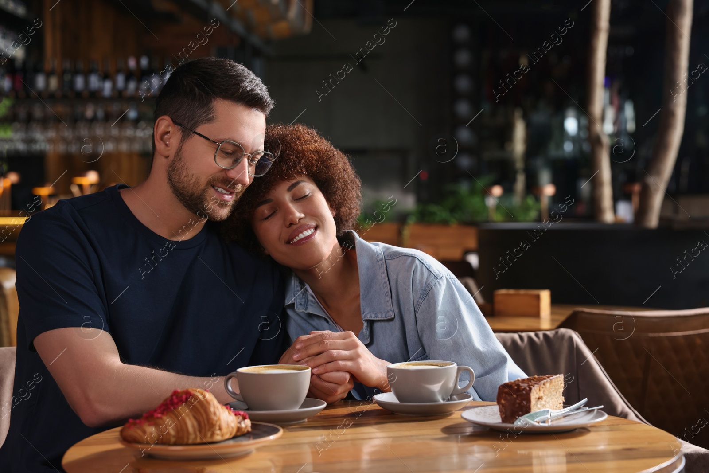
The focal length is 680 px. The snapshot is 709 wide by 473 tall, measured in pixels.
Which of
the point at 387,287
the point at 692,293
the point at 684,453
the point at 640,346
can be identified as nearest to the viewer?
the point at 684,453

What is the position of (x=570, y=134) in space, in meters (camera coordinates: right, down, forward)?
(3.35, -1.58, 10.57)

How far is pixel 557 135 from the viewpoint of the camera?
10.6 meters

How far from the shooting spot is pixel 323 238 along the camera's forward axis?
5.50ft

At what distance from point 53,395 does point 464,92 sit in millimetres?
9893

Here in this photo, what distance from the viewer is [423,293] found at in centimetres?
158

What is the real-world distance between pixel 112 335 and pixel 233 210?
43 cm

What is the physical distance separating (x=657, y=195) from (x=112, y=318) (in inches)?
145

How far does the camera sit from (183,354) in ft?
5.11

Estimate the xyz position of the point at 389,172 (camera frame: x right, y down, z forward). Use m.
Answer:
(0.60, -1.08, 11.55)

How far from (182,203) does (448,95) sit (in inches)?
389

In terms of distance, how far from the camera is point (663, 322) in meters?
2.05

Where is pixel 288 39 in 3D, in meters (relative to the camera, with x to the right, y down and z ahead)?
(-1.14, -3.37, 11.66)

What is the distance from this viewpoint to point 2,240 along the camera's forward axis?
5.06 m

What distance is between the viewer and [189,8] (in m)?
5.18

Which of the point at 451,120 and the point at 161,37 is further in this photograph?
the point at 451,120

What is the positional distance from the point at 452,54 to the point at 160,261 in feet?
32.6

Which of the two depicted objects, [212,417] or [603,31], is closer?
[212,417]

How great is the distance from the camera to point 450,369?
1.19 meters

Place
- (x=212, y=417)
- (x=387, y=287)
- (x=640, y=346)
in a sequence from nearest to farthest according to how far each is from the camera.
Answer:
(x=212, y=417)
(x=387, y=287)
(x=640, y=346)

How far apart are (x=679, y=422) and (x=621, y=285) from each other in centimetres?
178

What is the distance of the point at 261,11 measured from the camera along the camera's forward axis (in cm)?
602

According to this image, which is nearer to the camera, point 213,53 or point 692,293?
point 692,293
